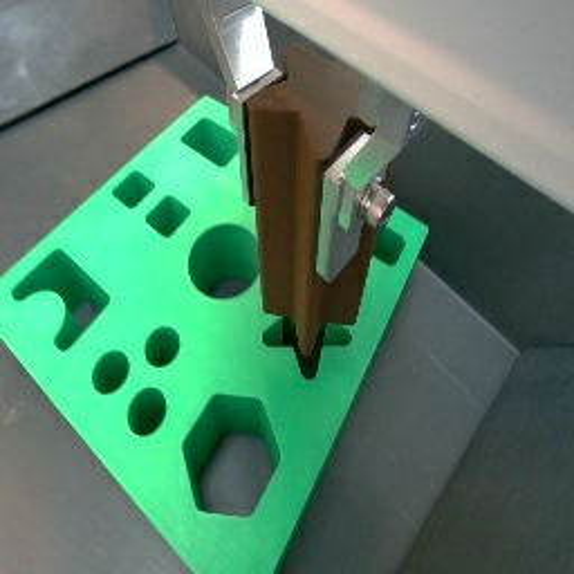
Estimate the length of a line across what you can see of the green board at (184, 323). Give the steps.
Real span: about 23.0 cm
Edge pixels: (44, 241), (343, 418)
Span in pixels = sqrt((343 - 44)^2 + (418 - 241)^2) = 347 px
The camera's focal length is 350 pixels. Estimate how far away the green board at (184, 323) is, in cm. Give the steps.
Distance = focal length * real span / span in pixels = 350 * 23.0 / 347 = 23.2 cm
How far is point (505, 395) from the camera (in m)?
0.25
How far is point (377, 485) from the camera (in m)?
0.23
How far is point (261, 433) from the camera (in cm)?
23.7
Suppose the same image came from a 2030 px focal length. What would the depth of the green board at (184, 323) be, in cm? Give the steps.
Distance = focal length * real span / span in pixels = 2030 * 23.0 / 347 = 134.6 cm
